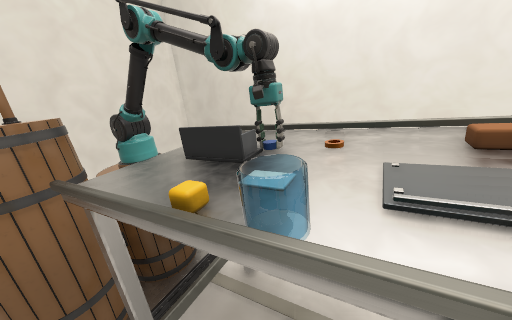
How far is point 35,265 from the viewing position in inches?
25.31

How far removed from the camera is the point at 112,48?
2.756 meters

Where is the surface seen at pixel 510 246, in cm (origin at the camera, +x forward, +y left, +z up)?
(21.0, -25.2, -8.6)

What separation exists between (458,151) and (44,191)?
109.9 cm

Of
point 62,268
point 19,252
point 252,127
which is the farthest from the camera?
point 252,127

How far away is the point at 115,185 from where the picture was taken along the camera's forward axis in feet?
1.692

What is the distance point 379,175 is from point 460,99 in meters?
2.433

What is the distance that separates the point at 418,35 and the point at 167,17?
340.0 centimetres

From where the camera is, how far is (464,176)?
1.090ft

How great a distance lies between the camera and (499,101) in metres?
1.896

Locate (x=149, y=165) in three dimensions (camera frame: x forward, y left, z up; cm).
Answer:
(64.8, 32.5, -1.7)

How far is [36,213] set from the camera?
0.632m

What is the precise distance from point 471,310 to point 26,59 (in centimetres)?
329.5

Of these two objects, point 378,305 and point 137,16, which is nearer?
point 378,305

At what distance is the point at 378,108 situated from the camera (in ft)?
7.753

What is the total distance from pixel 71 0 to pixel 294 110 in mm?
2848

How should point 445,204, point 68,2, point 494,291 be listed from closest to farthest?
point 494,291, point 445,204, point 68,2

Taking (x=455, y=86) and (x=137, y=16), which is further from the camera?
(x=455, y=86)

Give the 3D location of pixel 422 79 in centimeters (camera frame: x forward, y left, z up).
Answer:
(210.2, -164.7, 79.6)

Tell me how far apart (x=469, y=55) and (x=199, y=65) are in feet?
10.504

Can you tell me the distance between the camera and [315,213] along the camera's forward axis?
304mm

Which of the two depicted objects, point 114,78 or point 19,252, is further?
point 114,78

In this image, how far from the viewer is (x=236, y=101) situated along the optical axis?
3.236 m
